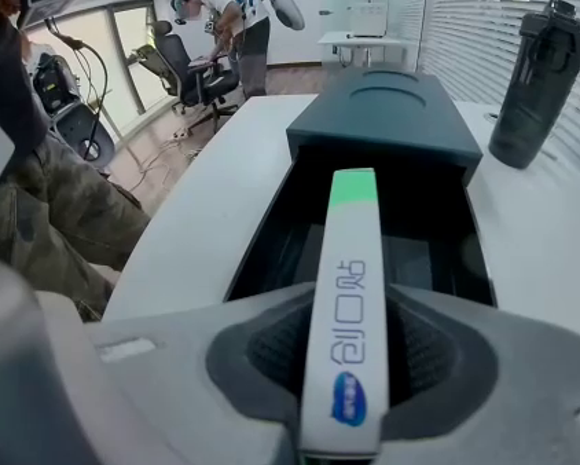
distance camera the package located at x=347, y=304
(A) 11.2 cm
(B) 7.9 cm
(B)

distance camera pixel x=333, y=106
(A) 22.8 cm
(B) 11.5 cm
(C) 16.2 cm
(C)

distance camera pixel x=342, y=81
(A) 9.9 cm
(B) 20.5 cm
(B)

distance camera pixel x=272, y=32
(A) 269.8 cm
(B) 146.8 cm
(A)

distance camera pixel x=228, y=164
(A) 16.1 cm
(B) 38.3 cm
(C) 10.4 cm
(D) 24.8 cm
(D)

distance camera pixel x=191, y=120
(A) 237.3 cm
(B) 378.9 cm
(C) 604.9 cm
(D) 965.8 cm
(A)

